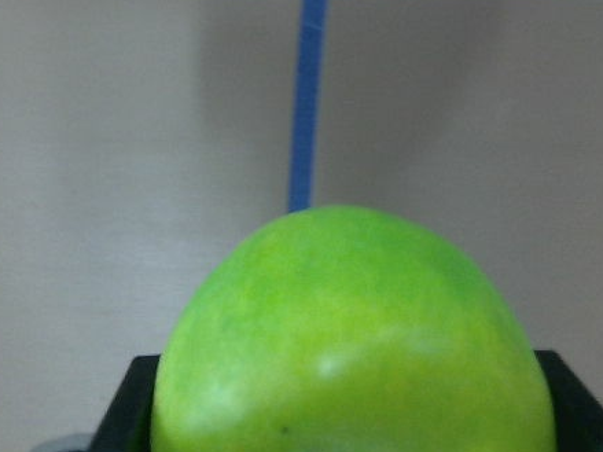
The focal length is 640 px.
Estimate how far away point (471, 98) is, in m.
0.269
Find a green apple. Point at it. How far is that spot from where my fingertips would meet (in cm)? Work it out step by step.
Where the fingertips would meet: at (341, 372), depth ≈ 16.0 cm
Green apple: at (348, 344), depth ≈ 14.6 cm
Forward = object depth - fingertip depth = 14.6 - 16.0 = -1.4 cm
Right of the fingertips ≈ 0.0 cm
Down from the fingertips ≈ -1.2 cm
Distance = √(forward² + right² + down²) = √((-1.4)² + 0.0² + (-1.2)²) = 1.8 cm
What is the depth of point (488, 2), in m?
0.259
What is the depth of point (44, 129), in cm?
26.7
